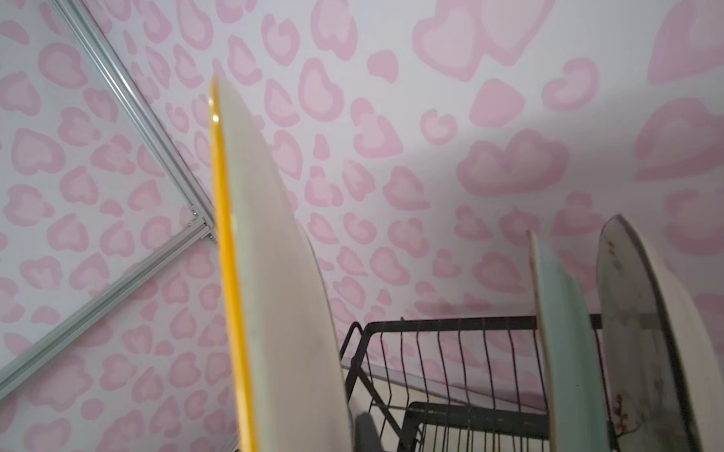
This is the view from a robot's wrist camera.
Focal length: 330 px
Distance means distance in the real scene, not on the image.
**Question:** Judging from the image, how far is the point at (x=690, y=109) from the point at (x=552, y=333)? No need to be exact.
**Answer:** approximately 9 inches

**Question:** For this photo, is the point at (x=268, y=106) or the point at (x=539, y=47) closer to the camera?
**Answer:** the point at (x=539, y=47)

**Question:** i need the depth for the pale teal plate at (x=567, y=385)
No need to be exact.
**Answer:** approximately 6 inches

